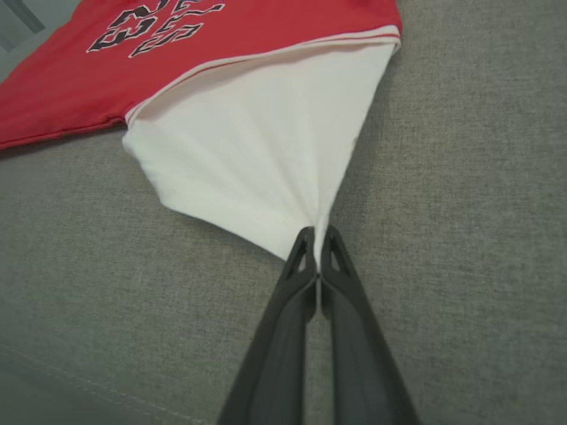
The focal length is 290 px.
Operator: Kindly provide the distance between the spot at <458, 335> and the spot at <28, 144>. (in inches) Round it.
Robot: Approximately 13 in.
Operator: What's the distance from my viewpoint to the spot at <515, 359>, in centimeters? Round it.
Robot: The camera is 8 cm from the spot at <515, 359>.
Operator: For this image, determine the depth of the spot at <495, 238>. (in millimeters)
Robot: Approximately 99 mm.
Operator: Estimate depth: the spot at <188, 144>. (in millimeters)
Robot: About 158 mm from the camera.
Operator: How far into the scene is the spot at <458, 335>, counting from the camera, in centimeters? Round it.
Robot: 9 cm or so.
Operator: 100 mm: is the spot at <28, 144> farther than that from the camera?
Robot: yes
